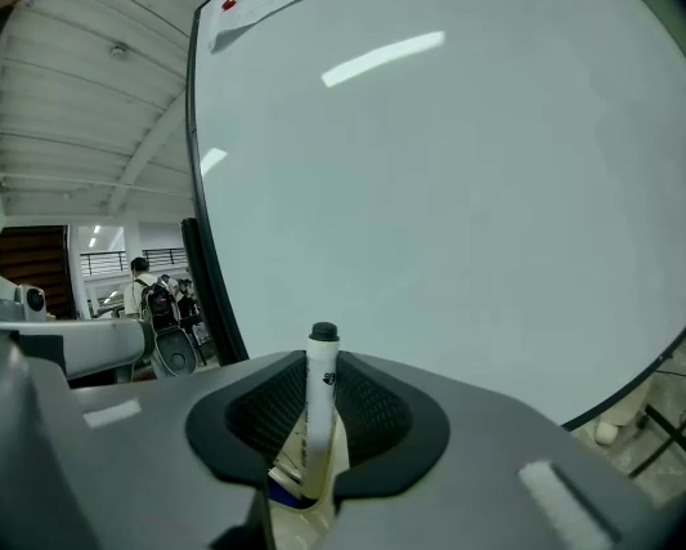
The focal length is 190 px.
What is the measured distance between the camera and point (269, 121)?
133 mm

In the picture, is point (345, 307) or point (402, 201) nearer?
point (402, 201)

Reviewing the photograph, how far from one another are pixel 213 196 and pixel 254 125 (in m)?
0.081

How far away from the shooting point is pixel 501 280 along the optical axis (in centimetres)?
11.0

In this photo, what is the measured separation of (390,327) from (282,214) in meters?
0.118

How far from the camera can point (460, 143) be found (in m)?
0.102

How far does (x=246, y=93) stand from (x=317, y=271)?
0.193 m

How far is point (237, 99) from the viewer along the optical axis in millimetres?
137

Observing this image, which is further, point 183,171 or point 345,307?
point 183,171

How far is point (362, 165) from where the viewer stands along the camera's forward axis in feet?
0.401

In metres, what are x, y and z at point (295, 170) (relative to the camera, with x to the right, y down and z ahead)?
(-0.036, -0.081, 0.135)

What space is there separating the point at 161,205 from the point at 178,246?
1593 millimetres

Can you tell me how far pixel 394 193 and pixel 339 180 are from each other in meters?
0.040

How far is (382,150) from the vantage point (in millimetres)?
117

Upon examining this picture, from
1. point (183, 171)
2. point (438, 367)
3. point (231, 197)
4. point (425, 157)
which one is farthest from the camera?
point (183, 171)

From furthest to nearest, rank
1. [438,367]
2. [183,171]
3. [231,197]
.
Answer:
[183,171] → [231,197] → [438,367]

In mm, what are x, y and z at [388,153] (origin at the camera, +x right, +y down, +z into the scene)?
(32, -81, 116)

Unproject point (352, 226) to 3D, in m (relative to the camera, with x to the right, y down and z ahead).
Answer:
(0.006, -0.034, 0.131)

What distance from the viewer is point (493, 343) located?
0.116 m

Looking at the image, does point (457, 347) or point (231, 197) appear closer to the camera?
point (457, 347)

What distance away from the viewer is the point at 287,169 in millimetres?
137

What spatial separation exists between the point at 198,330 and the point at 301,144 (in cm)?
326.0

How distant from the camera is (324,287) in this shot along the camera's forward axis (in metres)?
0.144
